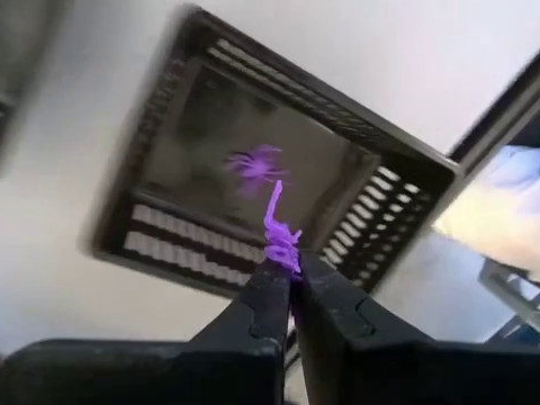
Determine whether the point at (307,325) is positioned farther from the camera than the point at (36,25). No
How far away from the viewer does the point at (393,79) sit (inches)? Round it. About 9 in
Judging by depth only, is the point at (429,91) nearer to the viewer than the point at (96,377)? No
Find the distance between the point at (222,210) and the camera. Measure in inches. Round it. About 9 in
